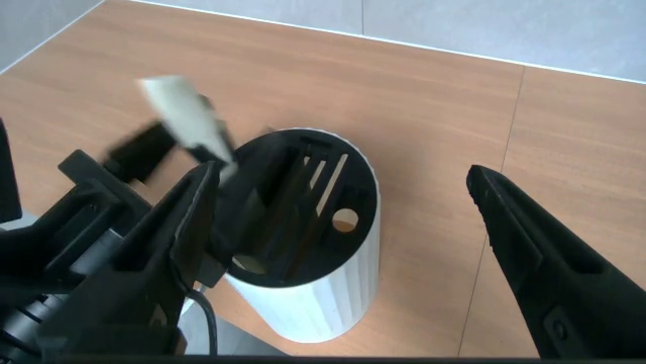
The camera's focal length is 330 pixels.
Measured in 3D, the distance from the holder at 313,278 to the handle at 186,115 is 6 inches.
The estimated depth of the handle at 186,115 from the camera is 9 inches.
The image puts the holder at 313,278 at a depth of 9 inches.
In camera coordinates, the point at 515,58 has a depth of 24 inches.
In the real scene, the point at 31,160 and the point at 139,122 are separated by 9 inches, point to point.
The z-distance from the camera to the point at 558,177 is 19 inches.
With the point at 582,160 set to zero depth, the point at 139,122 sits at 7 inches.
